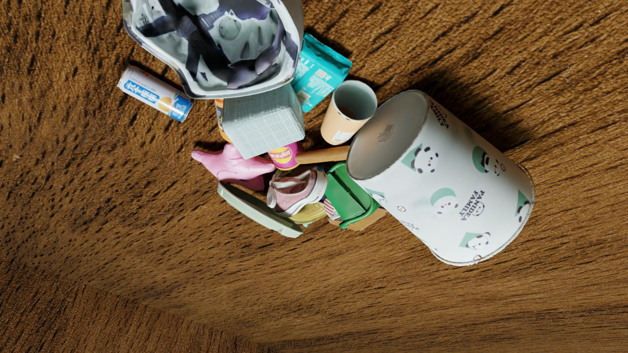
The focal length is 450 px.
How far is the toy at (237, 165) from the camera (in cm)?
101.2
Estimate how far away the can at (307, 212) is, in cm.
113.1
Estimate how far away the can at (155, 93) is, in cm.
86.2
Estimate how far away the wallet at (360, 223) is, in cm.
113.0
